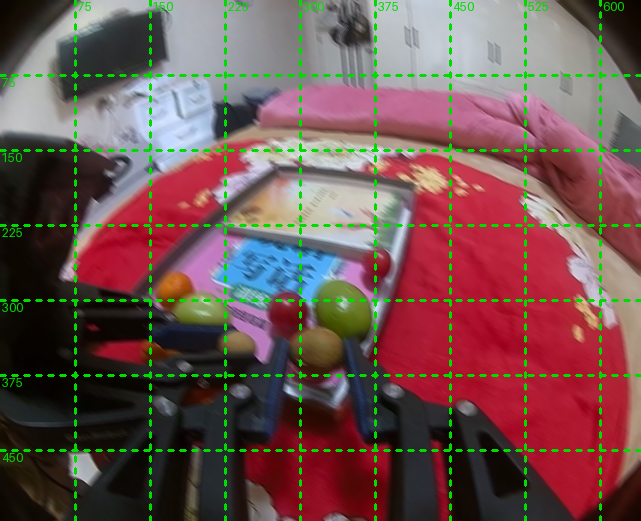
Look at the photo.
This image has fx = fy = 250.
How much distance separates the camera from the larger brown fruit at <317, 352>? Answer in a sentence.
The camera is 4.4 in from the larger brown fruit at <317, 352>.
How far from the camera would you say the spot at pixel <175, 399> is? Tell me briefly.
Roughly 3.0 in.
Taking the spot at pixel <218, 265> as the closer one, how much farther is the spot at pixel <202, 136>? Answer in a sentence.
I'd say 39.5 in.
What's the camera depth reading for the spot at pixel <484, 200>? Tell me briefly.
Roughly 11.3 in.
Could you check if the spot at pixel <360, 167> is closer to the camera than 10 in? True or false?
False
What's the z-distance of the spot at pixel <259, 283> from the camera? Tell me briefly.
9.1 in from the camera.
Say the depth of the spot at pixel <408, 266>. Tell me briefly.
Approximately 9.1 in.
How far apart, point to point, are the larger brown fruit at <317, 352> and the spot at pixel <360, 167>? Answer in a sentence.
It's about 14.6 in.
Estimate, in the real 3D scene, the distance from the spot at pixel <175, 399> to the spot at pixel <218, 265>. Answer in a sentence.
They're about 7.8 in apart.
